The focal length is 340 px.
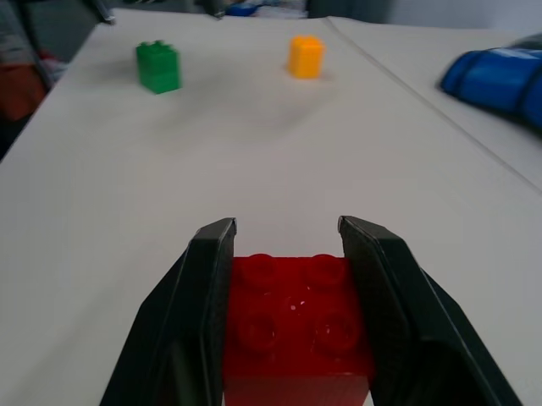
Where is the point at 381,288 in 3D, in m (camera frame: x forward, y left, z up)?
(0.067, -0.023, -0.017)

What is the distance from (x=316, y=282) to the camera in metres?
0.08

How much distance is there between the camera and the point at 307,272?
0.272ft

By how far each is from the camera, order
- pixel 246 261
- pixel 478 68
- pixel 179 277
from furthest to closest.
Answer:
pixel 478 68
pixel 246 261
pixel 179 277

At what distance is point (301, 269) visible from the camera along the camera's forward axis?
86mm

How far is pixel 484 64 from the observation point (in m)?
0.38

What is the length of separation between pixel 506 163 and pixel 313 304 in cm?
30.6

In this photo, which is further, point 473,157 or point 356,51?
point 356,51

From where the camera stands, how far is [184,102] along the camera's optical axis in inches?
12.97

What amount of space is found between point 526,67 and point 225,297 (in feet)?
1.43

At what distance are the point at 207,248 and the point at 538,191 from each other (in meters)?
0.30

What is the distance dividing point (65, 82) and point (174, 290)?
1.175 ft

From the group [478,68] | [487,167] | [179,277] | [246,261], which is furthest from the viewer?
[478,68]

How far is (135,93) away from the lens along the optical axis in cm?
33.4

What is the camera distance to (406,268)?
0.07 meters

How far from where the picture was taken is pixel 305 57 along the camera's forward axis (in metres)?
0.39

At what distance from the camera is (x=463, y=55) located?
0.42 m

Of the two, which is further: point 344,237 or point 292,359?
point 344,237

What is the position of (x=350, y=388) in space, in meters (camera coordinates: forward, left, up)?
(0.071, -0.018, -0.040)

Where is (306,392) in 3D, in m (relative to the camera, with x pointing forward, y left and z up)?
(0.072, -0.009, -0.041)

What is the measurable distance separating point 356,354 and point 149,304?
0.142ft

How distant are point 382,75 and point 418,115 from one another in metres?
0.11
